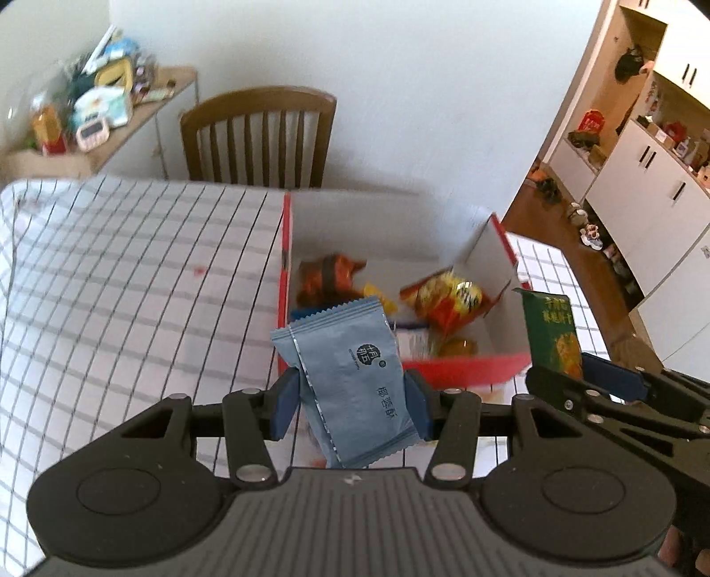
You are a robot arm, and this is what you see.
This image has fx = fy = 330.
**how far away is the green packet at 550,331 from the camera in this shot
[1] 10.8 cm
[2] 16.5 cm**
[2] 16.5 cm

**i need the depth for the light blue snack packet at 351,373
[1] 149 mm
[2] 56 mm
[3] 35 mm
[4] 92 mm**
[1] 149 mm

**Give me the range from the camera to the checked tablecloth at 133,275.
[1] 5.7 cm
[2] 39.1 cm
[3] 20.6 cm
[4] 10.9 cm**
[2] 39.1 cm

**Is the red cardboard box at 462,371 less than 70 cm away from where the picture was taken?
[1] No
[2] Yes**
[2] Yes

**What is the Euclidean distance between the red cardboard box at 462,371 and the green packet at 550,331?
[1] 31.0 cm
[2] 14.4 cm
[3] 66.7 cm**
[2] 14.4 cm

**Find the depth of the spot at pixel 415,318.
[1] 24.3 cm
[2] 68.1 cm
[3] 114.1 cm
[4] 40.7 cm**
[4] 40.7 cm

